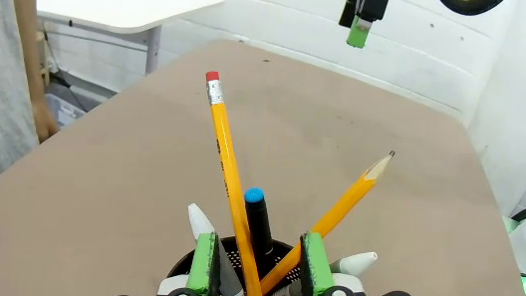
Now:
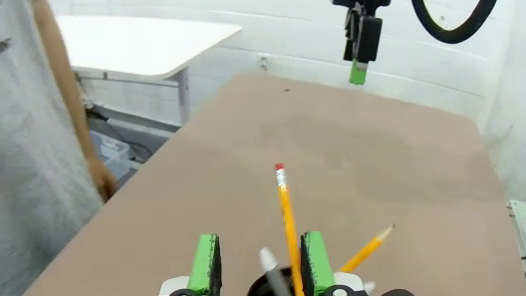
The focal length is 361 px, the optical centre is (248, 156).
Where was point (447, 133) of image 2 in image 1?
[436, 130]
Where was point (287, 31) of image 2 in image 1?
[269, 16]
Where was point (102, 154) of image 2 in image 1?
[58, 120]
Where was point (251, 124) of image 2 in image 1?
[224, 86]
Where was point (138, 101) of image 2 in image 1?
[105, 70]
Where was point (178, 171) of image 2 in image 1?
[133, 123]
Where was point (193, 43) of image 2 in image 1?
[171, 6]
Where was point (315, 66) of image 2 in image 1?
[293, 56]
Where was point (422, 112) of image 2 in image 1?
[410, 106]
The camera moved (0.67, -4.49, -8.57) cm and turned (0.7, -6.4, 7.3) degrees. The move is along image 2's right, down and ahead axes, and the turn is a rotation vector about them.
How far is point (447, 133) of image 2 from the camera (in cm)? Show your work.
Same point in image 1: (436, 130)
Lens distortion: too large to triangulate
Depth by eye ≈ 67.0 cm
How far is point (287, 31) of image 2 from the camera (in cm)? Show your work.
Same point in image 1: (269, 16)
Lens distortion: too large to triangulate
Depth by eye ≈ 166.5 cm
